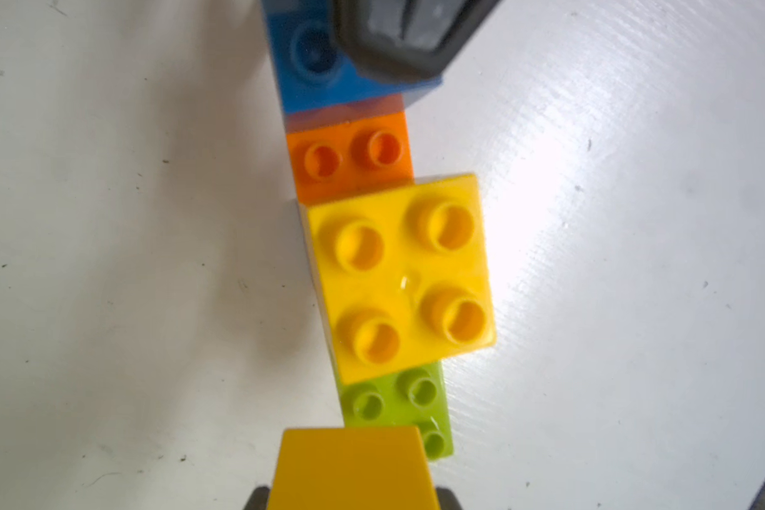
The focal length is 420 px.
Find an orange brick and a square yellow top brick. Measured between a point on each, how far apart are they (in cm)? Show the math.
Orange brick: at (349, 158), depth ≈ 10.8 cm
Square yellow top brick: at (399, 265), depth ≈ 9.5 cm
Difference across the image ≈ 2.8 cm
Depth difference = 10.8 - 9.5 = 1.3 cm
Total distance = √(difference across the image² + depth difference²) = √(2.8² + 1.3²) = 3.1 cm
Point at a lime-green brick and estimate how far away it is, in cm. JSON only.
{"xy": [403, 397], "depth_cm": 11.3}
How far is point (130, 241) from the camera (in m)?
0.157
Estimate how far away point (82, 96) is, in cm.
14.6
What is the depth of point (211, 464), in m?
0.177
